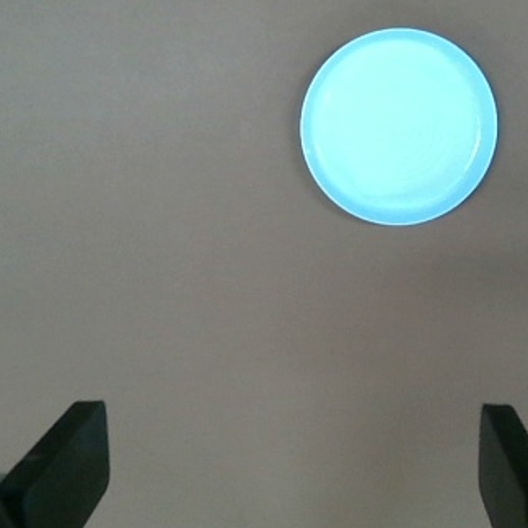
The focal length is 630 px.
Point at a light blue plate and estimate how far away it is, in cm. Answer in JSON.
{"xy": [398, 129], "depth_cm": 61.2}
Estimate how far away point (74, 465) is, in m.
0.132
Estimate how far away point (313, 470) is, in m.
0.673
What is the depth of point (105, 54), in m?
0.617
